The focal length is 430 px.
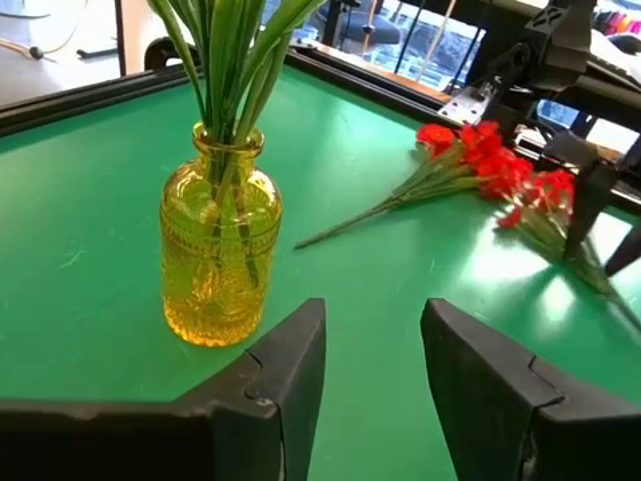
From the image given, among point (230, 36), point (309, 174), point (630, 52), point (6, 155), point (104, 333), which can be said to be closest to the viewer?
point (230, 36)

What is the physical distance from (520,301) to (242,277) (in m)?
0.282

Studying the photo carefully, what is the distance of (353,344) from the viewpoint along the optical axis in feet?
1.025

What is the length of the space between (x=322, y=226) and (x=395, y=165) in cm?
18.0

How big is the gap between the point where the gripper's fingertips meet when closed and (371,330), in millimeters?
223

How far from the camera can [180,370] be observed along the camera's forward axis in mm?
264

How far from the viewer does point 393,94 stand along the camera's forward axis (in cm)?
68.4

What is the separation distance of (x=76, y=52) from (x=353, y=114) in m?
2.861

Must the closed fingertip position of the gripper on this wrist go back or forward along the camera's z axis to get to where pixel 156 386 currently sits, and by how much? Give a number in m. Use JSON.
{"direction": "forward", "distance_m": 0.144}

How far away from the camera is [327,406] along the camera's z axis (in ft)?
0.882

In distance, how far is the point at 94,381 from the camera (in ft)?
0.812

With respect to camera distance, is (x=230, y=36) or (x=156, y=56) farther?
(x=156, y=56)

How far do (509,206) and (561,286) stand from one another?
0.130 m

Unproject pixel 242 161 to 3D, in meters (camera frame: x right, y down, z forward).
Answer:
(-0.036, -0.036, 0.198)

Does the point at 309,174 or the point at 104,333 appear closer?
the point at 104,333

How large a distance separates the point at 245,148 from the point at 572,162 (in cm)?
33.0

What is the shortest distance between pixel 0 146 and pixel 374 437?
404 mm

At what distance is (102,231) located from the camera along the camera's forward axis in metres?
0.338

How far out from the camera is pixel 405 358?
0.313 metres

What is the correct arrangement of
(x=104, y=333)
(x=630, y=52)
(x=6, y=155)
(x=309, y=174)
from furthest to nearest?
(x=630, y=52) > (x=309, y=174) > (x=6, y=155) > (x=104, y=333)

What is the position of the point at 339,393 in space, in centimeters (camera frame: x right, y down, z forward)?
(1.3, 9.9, 27.8)

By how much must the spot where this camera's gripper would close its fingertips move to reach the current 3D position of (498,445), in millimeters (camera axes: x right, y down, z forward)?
(17, 12, -43)

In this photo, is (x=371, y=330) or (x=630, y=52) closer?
(x=371, y=330)

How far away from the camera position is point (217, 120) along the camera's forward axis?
186mm

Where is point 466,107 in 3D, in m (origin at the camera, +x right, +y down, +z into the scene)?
(0.223, -0.202, 0.658)

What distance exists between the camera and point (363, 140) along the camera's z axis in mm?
573

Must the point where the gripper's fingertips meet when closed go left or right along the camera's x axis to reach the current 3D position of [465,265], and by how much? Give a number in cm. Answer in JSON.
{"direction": "right", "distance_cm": 13.0}
